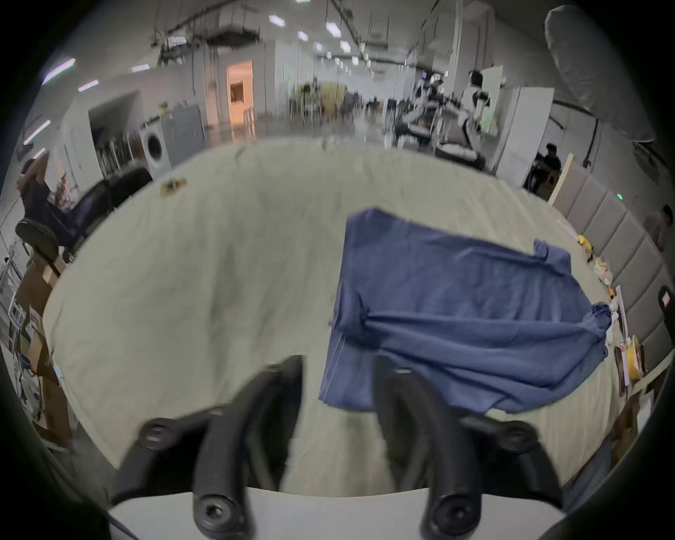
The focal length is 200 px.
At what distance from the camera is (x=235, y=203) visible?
0.36 metres

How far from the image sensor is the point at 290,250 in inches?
10.70

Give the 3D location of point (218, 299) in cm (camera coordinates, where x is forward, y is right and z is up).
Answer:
(20.8, -14.0, -3.3)

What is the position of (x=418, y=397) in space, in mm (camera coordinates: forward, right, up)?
(66, 32, -51)

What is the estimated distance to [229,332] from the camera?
183mm

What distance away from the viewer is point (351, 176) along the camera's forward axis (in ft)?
1.56

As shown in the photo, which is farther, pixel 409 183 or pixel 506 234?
pixel 409 183

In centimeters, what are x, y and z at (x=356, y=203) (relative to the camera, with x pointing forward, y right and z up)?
(37.7, 3.7, 13.2)

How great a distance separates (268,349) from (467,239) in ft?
1.15

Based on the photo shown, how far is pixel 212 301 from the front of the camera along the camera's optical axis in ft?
0.67

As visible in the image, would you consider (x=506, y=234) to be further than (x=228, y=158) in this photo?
No

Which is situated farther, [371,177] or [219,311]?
[371,177]

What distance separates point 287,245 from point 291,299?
3.62 inches

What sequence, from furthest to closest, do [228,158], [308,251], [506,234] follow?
[228,158]
[506,234]
[308,251]

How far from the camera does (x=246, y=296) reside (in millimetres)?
215

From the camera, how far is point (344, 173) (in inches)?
19.26

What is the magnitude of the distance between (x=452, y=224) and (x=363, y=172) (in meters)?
0.28

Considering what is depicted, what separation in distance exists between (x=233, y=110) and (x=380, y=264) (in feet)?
24.74

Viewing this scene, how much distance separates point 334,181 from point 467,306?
1.258 feet

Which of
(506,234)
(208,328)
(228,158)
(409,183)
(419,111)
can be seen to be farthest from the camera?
(419,111)

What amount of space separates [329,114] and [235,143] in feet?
19.37

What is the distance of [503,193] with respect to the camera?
59.7 centimetres

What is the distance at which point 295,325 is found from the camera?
0.648 feet
